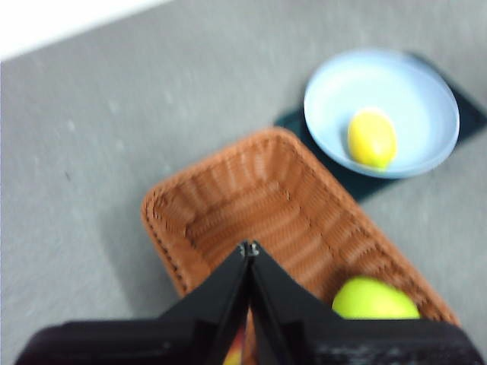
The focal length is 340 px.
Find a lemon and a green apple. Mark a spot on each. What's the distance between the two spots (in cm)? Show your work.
Lemon: pixel (373, 141), depth ≈ 41.7 cm
Green apple: pixel (364, 298), depth ≈ 29.9 cm
Gap in the image plane ≈ 15.9 cm
Depth gap = 41.7 - 29.9 = 11.8 cm
Total distance = √(gap in the image plane² + depth gap²) = √(15.9² + 11.8²) = 19.8 cm
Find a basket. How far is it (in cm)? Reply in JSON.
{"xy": [264, 190], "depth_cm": 43.7}
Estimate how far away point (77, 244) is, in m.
0.421
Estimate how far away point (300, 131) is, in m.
0.489
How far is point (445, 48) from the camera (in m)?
0.569
